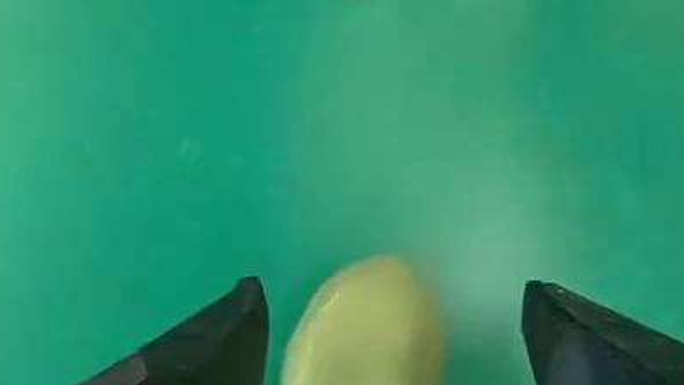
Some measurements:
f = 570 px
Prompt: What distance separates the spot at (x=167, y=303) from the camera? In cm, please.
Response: approximately 18.1 cm

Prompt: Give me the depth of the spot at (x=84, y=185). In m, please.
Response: approximately 0.188 m

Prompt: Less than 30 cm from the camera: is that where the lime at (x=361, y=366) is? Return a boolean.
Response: true

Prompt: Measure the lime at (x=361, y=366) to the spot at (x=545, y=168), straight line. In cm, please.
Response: approximately 9.9 cm

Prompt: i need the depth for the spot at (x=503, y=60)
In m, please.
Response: approximately 0.201 m

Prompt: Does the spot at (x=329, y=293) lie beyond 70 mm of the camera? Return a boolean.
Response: true

